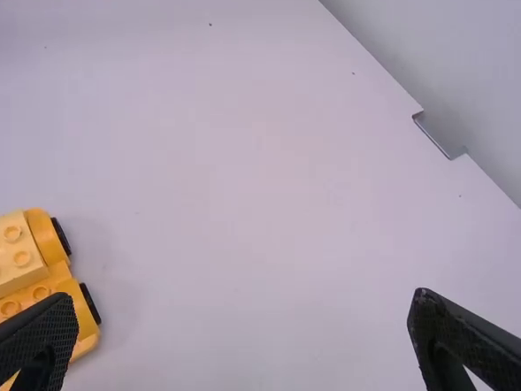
| tool tip to the pale yellow block at (3,257) along axis (inches) | 2.9 |
| the pale yellow block at (3,257) offset left or right (inches; positive means left) | +4.9 |
